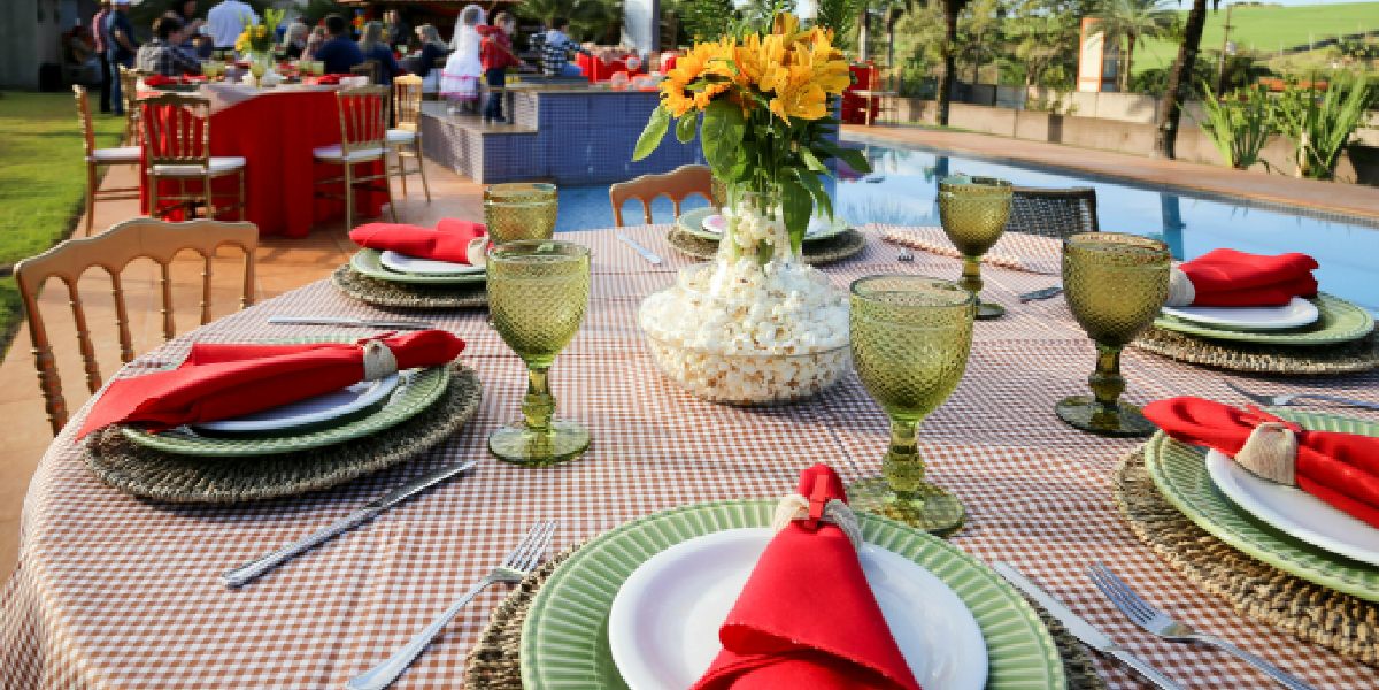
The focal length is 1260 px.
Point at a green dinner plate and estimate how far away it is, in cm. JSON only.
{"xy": [310, 439], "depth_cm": 101.1}
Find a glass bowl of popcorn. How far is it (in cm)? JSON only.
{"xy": [747, 336], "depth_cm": 114.5}
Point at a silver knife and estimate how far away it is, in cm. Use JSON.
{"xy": [343, 524], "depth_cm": 93.7}
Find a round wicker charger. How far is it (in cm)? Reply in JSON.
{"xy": [277, 467], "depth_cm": 100.1}
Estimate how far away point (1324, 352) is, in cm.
130.9
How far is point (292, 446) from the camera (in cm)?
99.7
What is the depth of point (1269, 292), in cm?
138.6
